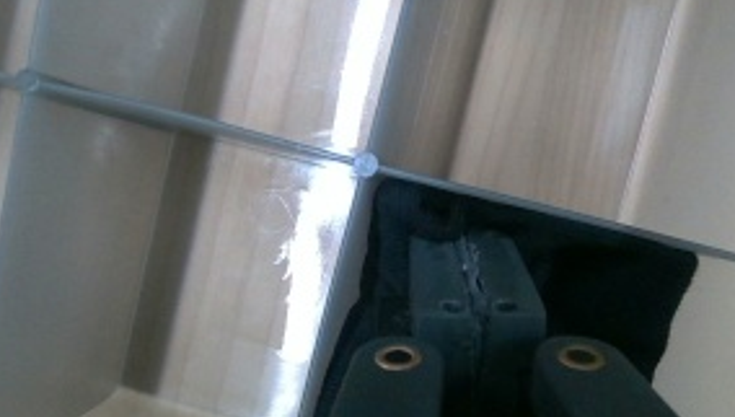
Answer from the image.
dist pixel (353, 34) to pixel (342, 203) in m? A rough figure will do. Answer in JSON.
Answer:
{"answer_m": 0.04}
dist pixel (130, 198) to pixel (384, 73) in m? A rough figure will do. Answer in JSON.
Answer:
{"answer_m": 0.07}
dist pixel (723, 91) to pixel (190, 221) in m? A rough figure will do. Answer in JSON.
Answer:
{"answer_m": 0.13}
